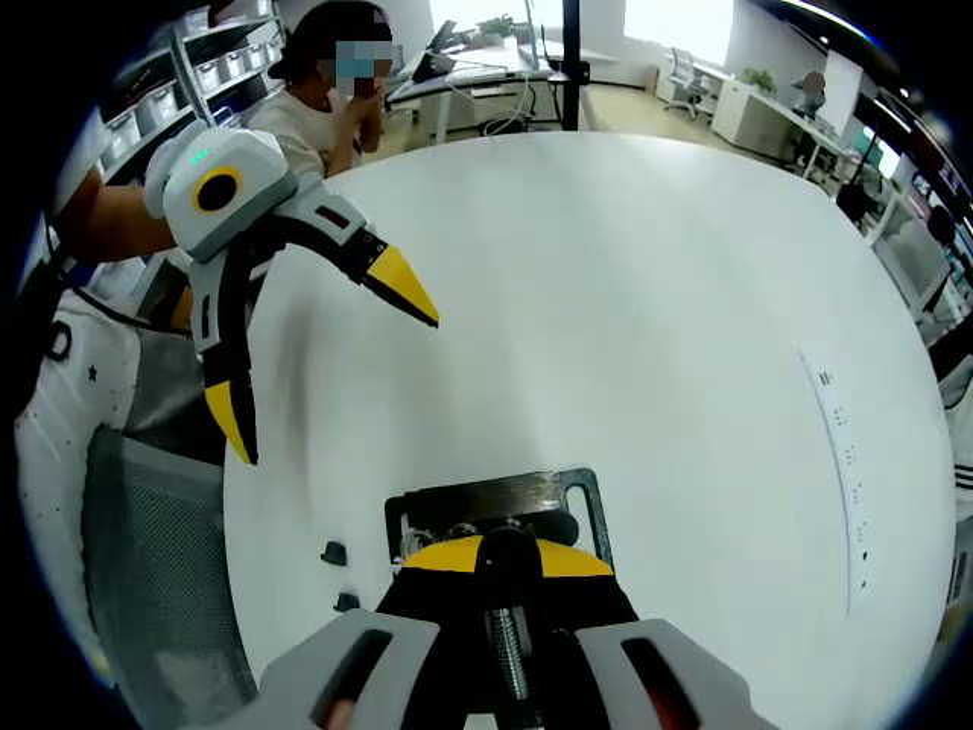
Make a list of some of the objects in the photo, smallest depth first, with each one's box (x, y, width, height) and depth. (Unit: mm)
1. small black plastic part: [333, 592, 27, 21], 162 mm
2. small black plastic part: [321, 541, 27, 26], 176 mm
3. white desk: [225, 132, 730, 598], 250 mm

